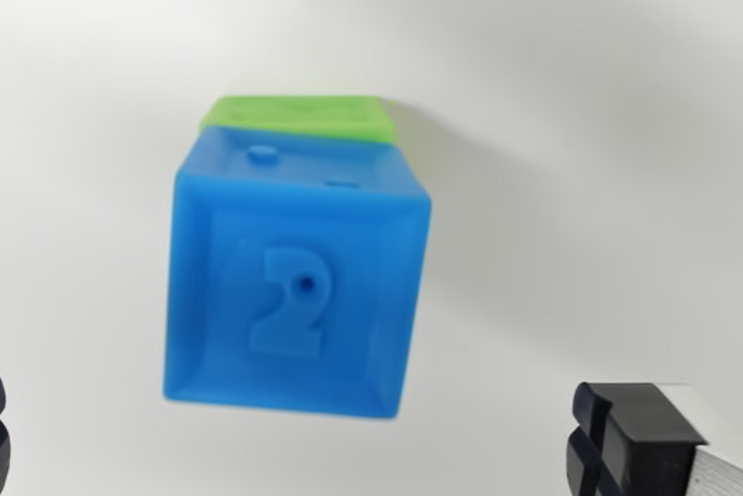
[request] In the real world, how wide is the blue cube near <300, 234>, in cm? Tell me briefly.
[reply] Measured across, the blue cube near <300, 234> comes to 5.3 cm.
